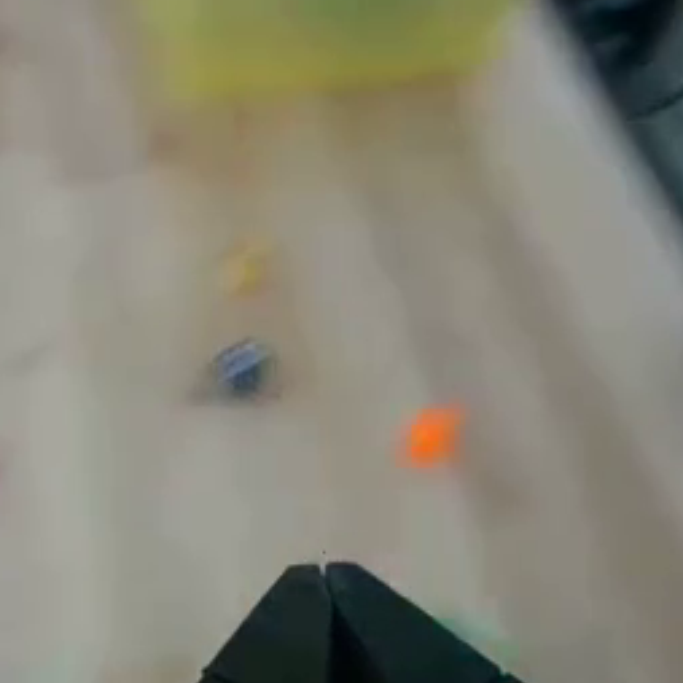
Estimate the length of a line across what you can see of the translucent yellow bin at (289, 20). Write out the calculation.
Physical size ≈ 17.4 cm
Opposite edges: (143, 25), (498, 25)
Size in pixels = 498 - 143 = 355 px
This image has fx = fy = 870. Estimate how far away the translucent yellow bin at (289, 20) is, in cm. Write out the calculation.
Distance from the camera = focal length · physical size / size in pixels = 870 · 17.4 / 355 = 42.6 cm
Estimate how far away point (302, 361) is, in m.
0.338
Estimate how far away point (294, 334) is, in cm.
34.4
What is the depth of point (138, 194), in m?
0.379
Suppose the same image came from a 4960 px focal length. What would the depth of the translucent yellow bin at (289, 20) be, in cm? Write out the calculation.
Distance from the camera = focal length · physical size / size in pixels = 4960 · 17.4 / 355 = 243.1 cm
